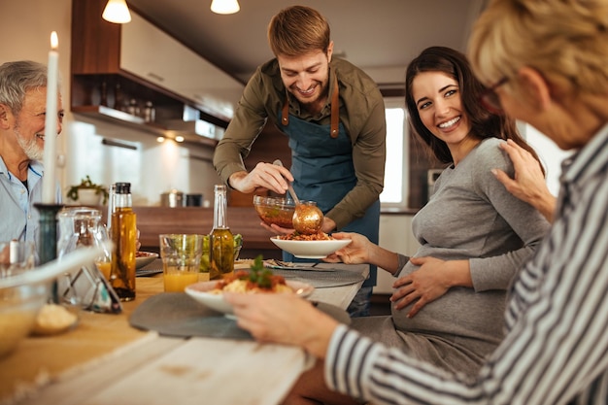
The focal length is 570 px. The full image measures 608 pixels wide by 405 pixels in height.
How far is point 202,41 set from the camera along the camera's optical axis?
5.84m

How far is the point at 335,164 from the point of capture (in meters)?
2.50

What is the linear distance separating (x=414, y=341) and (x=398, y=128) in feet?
19.1

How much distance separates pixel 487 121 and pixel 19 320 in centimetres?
128

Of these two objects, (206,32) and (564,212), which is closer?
(564,212)

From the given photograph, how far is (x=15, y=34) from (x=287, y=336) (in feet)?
11.8

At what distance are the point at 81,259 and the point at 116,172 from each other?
440cm

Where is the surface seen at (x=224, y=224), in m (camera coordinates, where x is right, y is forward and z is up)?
(-0.20, 1.41, -0.06)

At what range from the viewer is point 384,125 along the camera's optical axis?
7.72 ft

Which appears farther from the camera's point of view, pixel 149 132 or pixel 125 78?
pixel 149 132

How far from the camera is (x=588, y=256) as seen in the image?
2.16 ft

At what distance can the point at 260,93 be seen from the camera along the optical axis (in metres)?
2.40

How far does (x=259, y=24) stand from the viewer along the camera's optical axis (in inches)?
207

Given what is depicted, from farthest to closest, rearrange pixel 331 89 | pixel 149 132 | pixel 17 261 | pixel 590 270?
1. pixel 149 132
2. pixel 331 89
3. pixel 17 261
4. pixel 590 270

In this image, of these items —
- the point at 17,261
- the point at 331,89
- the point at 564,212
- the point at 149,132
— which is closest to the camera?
the point at 564,212

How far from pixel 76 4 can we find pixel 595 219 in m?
4.41

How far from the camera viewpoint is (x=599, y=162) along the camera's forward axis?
70 cm

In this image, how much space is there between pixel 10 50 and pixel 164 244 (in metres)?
3.06

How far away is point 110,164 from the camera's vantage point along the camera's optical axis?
4.85 metres

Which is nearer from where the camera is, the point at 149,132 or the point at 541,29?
the point at 541,29

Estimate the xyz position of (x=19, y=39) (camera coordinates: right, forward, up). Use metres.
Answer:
(-1.85, 3.70, 1.06)

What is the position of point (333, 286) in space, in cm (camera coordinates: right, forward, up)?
(7, 141, -21)

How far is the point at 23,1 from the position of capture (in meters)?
3.74
